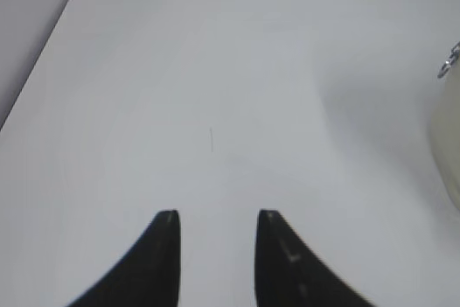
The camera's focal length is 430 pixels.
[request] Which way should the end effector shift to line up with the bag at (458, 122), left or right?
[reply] right
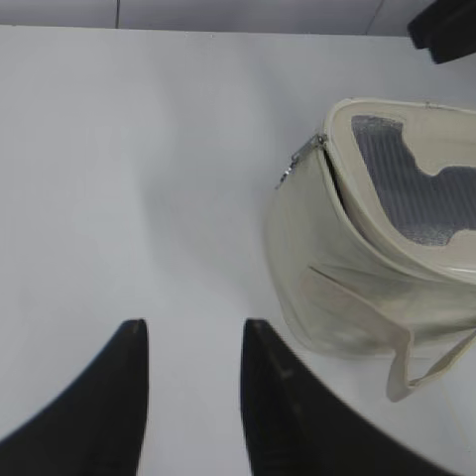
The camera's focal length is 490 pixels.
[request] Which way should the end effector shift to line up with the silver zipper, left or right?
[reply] right
